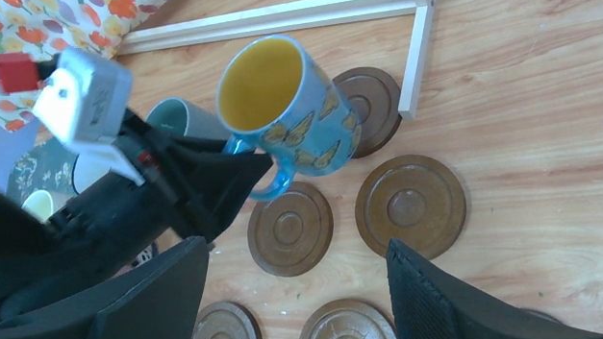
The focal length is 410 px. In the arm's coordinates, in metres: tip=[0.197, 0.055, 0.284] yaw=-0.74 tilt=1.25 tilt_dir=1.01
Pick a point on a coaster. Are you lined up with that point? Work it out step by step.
Coaster: at (410, 204)
Going straight down, the gripper lands at: (449, 299)
Offset right in the image: about -0.026 m
Offset up in the image: about 0.093 m
Image right, in the arm's axes = (cos(yaw), sin(yaw)) = (cos(-0.74), sin(-0.74)) = (0.738, -0.674)
Image up, in the arm's axes = (-sin(yaw), cos(yaw)) = (0.674, 0.738)
Move = offset right * image right + offset up * image up = -0.026 * (0.738, -0.674) + 0.093 * (0.674, 0.738) = (0.043, 0.086) m
Target = tip + move = (0.197, 0.055) + (0.043, 0.086) = (0.240, 0.141) m
Length of the move = sqrt(0.043^2 + 0.086^2) = 0.096 m
Lined up (within 0.02 m)? 0.096 >= 0.02, so no
